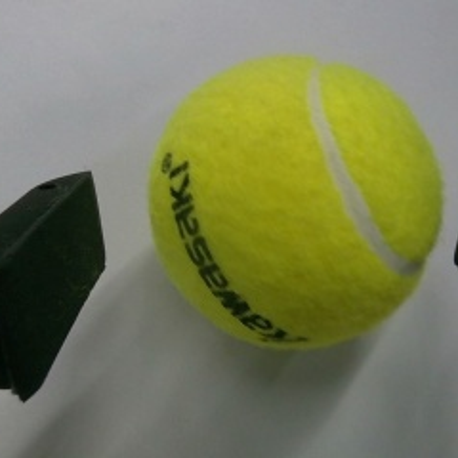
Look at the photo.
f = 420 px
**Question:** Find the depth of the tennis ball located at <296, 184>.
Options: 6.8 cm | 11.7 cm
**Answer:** 6.8 cm

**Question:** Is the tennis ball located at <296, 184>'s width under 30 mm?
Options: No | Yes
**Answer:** No

